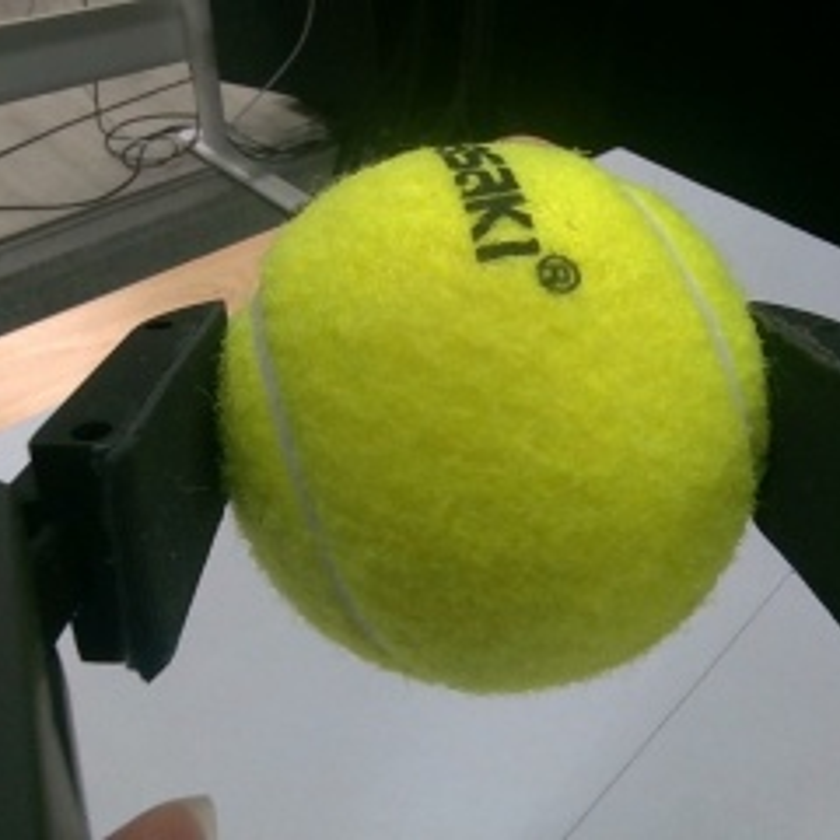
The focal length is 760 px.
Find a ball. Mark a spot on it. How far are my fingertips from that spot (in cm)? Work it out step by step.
Where the fingertips would meet: at (467, 387), depth ≈ 10.8 cm
Ball: at (491, 411), depth ≈ 7.9 cm
Forward = object depth - fingertip depth = 7.9 - 10.8 = -2.9 cm
Right of the fingertips ≈ 0.1 cm
Down from the fingertips ≈ 0.4 cm
Distance = sqrt(forward^2 + right^2 + down^2) = sqrt((-2.9)^2 + 0.1^2 + 0.4^2) = 2.9 cm
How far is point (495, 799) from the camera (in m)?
0.254
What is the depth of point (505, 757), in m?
0.264
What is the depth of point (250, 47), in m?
1.874
